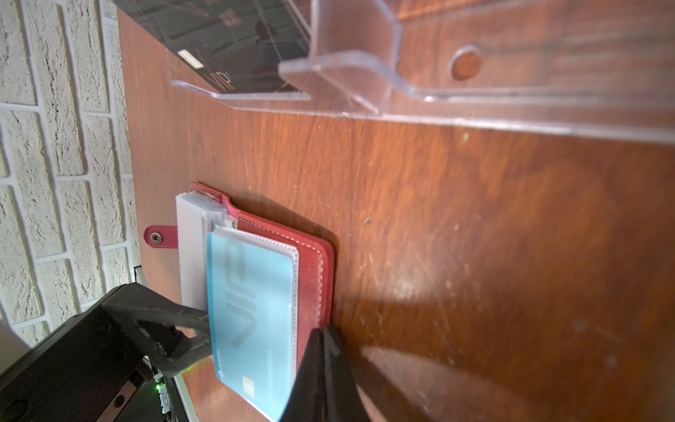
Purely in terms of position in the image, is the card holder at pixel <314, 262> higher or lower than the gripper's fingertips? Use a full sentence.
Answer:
The card holder at pixel <314, 262> is higher in the image.
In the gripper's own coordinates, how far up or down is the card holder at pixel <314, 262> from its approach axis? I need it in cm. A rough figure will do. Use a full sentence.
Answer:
The up/down offset of the card holder at pixel <314, 262> from the tool axis, in the gripper's own frame, is 3cm up.
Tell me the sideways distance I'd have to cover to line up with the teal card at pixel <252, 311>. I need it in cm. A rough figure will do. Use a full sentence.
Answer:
Seen from the wrist camera, the teal card at pixel <252, 311> is offset from the fingertips by 3cm to the left.
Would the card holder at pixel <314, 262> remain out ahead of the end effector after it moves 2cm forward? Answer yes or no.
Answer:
no
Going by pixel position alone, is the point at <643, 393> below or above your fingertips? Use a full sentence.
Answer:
The point at <643, 393> appears below the fingertips in the 2D image.
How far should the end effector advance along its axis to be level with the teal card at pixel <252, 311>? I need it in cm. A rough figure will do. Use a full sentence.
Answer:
The forward offset of the teal card at pixel <252, 311> from the gripper's fingertips along the approach axis is 2cm.
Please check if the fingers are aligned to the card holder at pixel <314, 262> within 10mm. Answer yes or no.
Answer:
no
